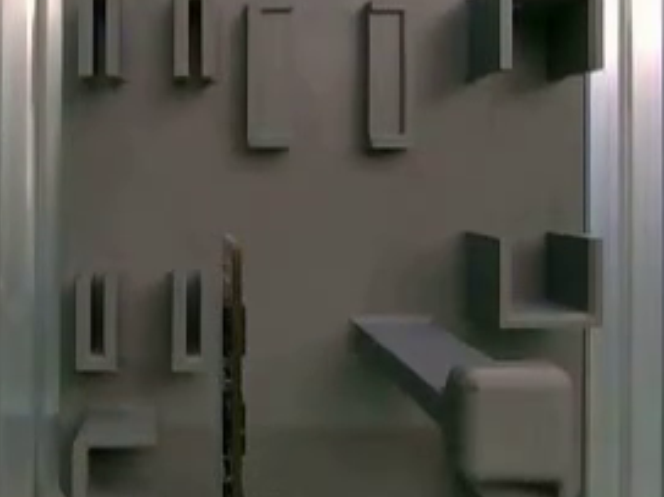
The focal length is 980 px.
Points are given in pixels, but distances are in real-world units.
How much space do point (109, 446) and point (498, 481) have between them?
0.166 meters

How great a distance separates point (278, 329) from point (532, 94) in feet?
0.453

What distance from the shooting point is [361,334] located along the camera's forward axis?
391 millimetres

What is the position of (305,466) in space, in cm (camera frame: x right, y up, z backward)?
(-1.2, -8.6, -39.9)

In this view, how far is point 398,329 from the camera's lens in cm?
38.6

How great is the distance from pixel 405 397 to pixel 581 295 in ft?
0.261

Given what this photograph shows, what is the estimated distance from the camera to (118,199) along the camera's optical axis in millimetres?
376

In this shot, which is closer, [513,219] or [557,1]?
[557,1]

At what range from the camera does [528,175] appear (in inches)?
15.86

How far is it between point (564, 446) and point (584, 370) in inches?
6.24

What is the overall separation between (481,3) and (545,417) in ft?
0.578

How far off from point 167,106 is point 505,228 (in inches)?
5.62

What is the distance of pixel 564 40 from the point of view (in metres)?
0.387

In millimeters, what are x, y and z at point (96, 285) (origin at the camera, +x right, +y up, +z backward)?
(-90, -14, -367)

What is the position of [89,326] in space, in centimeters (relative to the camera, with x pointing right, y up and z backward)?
(-9.1, -3.0, -35.8)

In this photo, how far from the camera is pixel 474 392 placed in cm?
26.1

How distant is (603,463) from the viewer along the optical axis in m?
0.424

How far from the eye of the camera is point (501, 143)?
0.400 m

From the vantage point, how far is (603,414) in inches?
16.61
